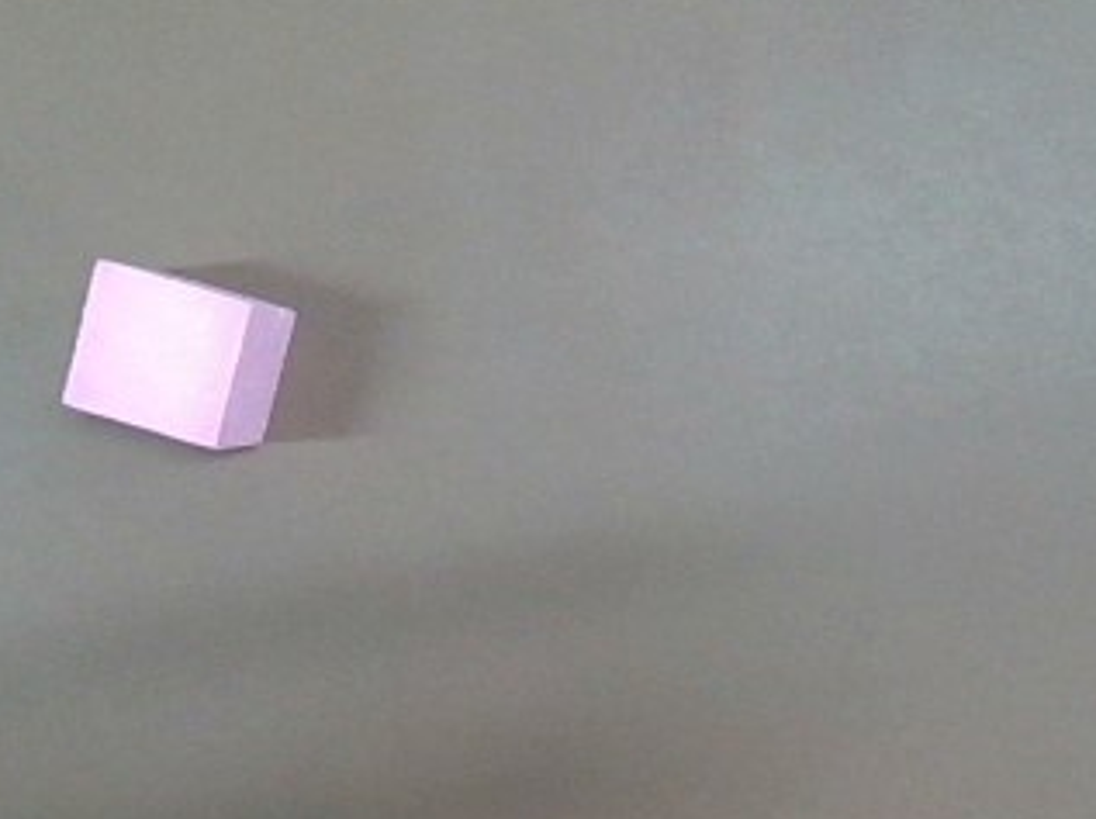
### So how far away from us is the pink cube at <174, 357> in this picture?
I'd say 0.516m.

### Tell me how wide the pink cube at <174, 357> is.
It measures about 0.078m.

